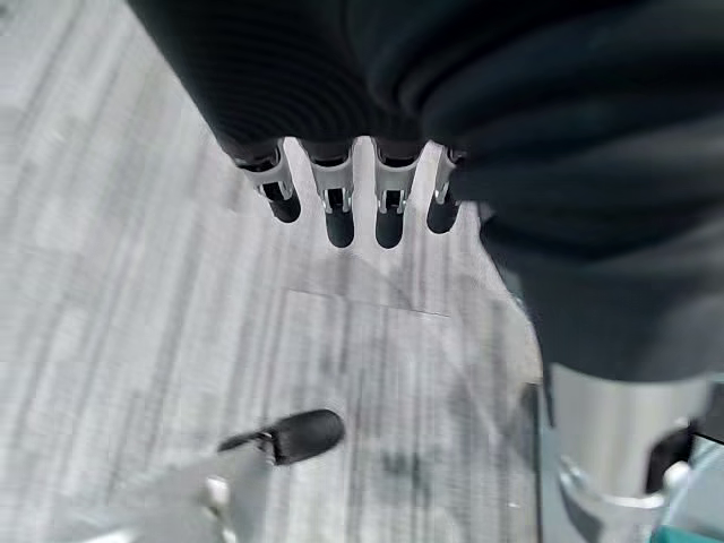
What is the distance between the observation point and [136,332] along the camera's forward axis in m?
0.46

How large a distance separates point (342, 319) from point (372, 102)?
479 mm

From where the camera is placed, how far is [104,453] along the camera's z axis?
42.2cm

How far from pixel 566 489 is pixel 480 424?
0.48 m

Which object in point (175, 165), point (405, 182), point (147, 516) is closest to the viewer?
point (405, 182)

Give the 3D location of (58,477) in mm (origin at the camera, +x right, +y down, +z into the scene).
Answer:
(-360, 217, 404)

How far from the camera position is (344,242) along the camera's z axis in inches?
7.75

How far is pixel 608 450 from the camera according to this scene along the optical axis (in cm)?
6.9

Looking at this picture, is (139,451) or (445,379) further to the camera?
(445,379)

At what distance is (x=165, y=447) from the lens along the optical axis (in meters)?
0.44

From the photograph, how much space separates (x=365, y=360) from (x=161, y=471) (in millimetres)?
290

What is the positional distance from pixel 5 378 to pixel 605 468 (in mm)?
597

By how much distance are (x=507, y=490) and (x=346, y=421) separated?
0.26 metres

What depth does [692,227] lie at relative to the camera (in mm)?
43

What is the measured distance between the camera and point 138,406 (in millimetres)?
442

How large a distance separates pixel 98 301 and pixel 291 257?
0.26 meters

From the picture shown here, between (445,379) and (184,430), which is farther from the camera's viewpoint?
(445,379)

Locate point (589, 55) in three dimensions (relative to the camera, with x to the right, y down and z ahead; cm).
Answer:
(2.3, -2.5, 3.7)

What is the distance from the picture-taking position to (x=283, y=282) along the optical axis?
0.53 meters

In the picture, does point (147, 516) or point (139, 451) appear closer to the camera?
point (147, 516)

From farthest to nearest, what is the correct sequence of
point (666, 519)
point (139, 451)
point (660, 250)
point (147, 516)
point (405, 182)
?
point (139, 451) > point (666, 519) > point (147, 516) > point (405, 182) > point (660, 250)

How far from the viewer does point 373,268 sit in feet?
1.86

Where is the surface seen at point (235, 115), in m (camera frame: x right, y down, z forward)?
(-0.026, -0.033, 0.067)
